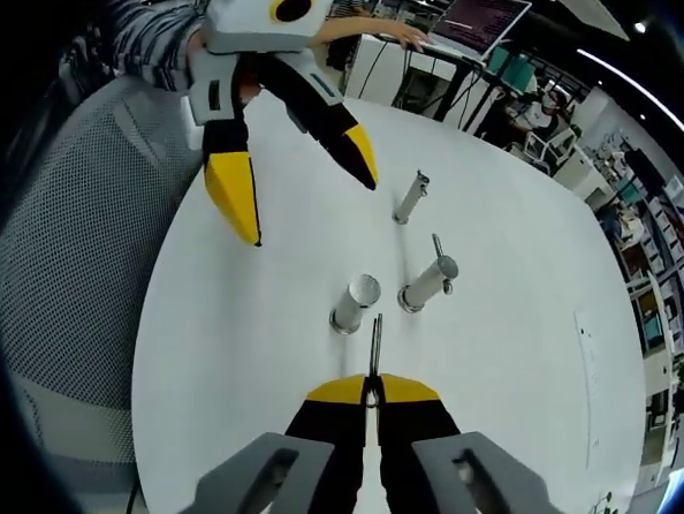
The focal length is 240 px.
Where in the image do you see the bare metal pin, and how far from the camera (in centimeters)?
(355, 303), 13.9 centimeters

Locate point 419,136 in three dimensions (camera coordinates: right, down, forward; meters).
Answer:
(0.137, -0.221, 0.389)

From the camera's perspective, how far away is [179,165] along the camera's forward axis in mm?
236

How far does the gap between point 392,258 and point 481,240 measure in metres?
0.141

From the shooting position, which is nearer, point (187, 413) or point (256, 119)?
point (187, 413)

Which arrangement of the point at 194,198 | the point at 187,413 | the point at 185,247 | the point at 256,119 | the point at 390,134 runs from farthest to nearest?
1. the point at 390,134
2. the point at 256,119
3. the point at 194,198
4. the point at 185,247
5. the point at 187,413

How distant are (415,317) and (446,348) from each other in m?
0.042

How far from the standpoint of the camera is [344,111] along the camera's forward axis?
157 millimetres

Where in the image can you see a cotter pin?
[375,342]

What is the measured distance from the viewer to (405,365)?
0.181 m

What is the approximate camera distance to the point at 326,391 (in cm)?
8.8

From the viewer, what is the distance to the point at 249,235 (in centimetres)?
10.7

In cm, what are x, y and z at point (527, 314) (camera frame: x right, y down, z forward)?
(23.1, 6.9, 23.3)

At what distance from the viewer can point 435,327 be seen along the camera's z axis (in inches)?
8.03

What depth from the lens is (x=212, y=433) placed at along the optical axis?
0.125 m

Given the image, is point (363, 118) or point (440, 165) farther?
point (363, 118)

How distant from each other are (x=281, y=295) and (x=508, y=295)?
0.254 meters

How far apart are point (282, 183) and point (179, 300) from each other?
0.535ft

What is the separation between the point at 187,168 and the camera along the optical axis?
9.75 inches
